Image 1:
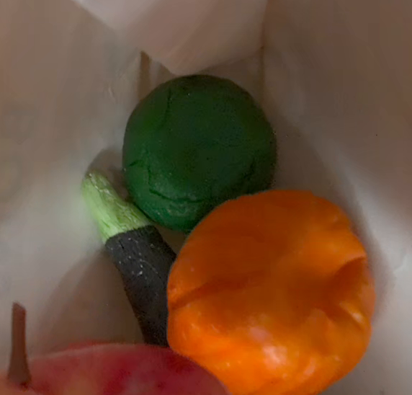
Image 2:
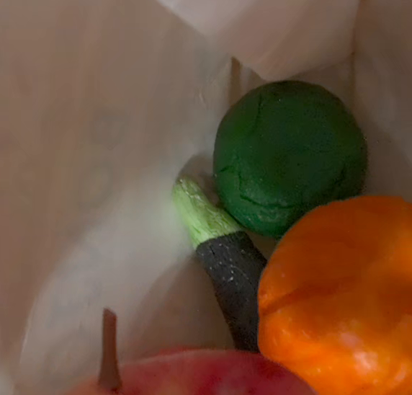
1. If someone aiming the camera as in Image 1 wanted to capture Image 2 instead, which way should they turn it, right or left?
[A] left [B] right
A
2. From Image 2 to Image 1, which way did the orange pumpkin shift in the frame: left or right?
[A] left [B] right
A
